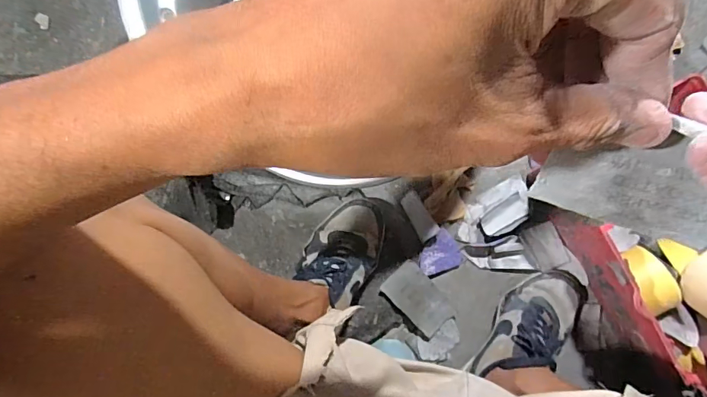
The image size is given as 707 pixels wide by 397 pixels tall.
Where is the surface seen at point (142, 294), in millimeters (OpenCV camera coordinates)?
(-113, 52, 236)

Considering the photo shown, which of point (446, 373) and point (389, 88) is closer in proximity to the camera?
point (389, 88)

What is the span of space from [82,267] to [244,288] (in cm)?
18.0

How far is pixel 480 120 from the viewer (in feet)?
0.36

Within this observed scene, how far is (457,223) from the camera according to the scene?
2.193 feet

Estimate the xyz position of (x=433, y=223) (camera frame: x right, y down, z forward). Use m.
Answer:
(0.115, 0.037, 0.635)

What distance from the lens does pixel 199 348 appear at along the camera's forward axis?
0.878ft

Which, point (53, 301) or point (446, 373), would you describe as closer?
point (53, 301)

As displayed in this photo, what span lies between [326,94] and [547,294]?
2.051 ft

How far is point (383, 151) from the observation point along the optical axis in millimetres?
110

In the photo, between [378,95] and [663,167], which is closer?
[378,95]

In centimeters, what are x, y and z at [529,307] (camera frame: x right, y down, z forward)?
(24.9, 15.5, 61.9)

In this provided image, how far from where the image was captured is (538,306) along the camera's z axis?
0.62 metres

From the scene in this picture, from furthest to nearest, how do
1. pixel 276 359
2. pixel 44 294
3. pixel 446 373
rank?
pixel 446 373 > pixel 276 359 > pixel 44 294

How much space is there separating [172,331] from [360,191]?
1.486 ft

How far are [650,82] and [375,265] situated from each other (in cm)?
52.3

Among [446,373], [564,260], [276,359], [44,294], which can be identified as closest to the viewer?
[44,294]

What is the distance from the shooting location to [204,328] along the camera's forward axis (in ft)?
0.88

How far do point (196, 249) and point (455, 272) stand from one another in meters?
0.47

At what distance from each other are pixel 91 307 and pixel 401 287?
0.49 metres

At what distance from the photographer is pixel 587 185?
16.7cm

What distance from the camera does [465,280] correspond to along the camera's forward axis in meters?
0.68

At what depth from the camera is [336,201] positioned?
26.70 inches
